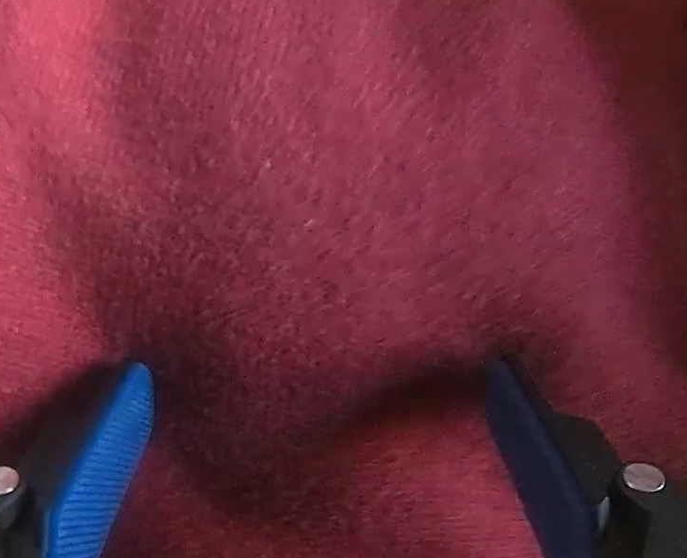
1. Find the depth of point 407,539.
11.6 centimetres
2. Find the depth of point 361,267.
11.8 centimetres
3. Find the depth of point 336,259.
11.7 centimetres
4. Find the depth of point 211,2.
12.7 centimetres
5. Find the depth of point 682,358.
12.0 centimetres
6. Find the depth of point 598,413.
11.6 centimetres
